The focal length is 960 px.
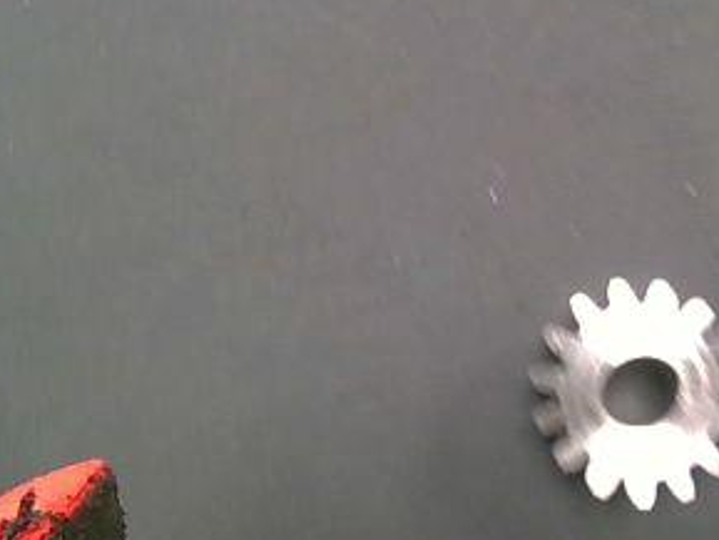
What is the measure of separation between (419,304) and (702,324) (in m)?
0.060

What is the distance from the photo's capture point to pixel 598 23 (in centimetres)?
20.5

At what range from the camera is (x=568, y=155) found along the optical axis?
20.3cm

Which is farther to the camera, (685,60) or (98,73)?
(98,73)

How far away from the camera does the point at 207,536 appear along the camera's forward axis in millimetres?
212

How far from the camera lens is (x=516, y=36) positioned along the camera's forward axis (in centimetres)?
20.7

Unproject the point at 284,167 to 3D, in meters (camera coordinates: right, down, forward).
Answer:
(-0.016, -0.022, 0.212)

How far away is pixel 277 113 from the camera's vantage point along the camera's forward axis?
21.3 cm

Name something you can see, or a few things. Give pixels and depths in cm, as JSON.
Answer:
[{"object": "small steel gear", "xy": [640, 391], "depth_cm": 19.1}]

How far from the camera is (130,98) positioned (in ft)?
0.721

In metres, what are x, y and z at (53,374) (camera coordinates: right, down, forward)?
(-0.066, 0.023, 0.221)

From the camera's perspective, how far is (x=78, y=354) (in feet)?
0.720

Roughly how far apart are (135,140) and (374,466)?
8.8 cm

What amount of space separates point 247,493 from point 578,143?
0.103 metres

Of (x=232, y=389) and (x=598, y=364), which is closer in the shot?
(x=598, y=364)

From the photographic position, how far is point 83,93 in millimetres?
222

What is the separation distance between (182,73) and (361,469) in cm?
9.5
